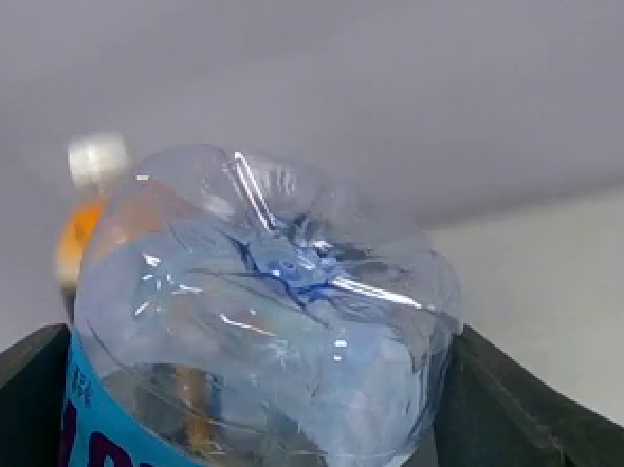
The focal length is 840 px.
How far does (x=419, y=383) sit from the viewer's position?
0.134m

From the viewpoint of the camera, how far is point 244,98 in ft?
2.335

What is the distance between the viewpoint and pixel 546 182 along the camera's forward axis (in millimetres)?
690

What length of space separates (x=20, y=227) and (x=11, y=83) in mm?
150

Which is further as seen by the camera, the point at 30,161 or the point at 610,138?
the point at 30,161

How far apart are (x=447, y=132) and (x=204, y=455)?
0.587m

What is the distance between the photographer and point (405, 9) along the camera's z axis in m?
0.597

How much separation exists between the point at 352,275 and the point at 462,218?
621mm

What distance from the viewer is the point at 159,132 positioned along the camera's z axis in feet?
2.557

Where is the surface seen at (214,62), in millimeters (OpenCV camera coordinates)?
(-81, -142, 691)

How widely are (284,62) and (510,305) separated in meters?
0.259

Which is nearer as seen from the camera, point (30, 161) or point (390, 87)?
point (390, 87)

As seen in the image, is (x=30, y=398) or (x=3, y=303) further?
(x=3, y=303)

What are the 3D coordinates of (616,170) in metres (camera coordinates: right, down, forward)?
(0.236, -0.049, 0.656)

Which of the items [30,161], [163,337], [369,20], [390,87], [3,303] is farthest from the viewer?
[30,161]

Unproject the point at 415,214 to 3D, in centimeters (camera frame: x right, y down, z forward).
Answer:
(9.4, -1.7, 76.7)

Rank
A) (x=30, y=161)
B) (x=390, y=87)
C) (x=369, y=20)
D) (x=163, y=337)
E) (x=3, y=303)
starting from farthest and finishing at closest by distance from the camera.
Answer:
(x=30, y=161), (x=3, y=303), (x=390, y=87), (x=369, y=20), (x=163, y=337)

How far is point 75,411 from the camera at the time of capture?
0.400 ft

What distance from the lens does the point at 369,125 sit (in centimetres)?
69.8

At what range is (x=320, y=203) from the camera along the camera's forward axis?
0.144 metres

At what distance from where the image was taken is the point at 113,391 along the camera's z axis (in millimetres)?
115

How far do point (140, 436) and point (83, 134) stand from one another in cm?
74.1
